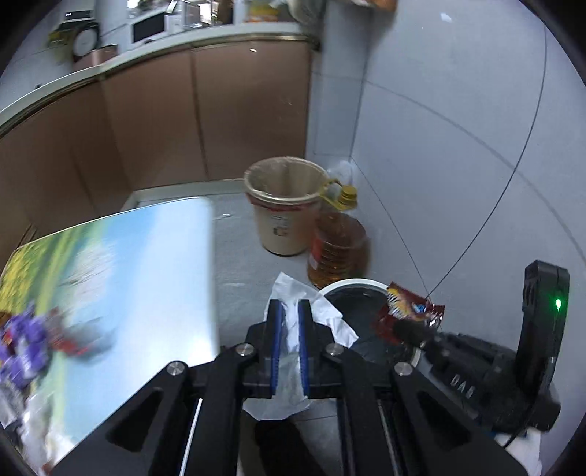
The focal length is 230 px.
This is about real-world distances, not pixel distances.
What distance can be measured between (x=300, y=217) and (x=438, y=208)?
397 mm

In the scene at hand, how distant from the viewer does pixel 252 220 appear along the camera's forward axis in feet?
3.12

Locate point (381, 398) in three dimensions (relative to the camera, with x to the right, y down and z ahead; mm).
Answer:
(33, 55, 63)

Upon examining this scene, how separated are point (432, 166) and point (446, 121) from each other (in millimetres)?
99

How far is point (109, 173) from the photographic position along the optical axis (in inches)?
29.00

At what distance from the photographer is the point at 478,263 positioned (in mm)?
255

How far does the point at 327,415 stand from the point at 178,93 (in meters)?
1.20

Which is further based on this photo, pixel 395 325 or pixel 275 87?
pixel 275 87

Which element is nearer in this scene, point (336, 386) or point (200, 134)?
point (336, 386)

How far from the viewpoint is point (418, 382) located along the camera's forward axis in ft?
0.18

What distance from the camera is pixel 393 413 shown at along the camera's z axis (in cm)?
5.1

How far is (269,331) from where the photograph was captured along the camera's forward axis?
92 millimetres

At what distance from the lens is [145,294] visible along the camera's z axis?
19.7 centimetres

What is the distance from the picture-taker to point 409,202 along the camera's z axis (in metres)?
0.45

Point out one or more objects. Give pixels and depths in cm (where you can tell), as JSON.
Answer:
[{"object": "white-rimmed bin", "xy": [352, 284], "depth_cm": 44.7}, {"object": "tan lined basket", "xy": [286, 205], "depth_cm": 61.7}, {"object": "crumpled white tissue", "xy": [293, 330]}, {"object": "oil bottle", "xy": [337, 249], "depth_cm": 59.1}]

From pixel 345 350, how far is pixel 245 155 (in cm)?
98.0

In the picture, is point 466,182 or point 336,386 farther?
point 466,182

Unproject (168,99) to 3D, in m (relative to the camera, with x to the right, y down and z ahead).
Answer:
(-0.491, -0.597, 0.667)
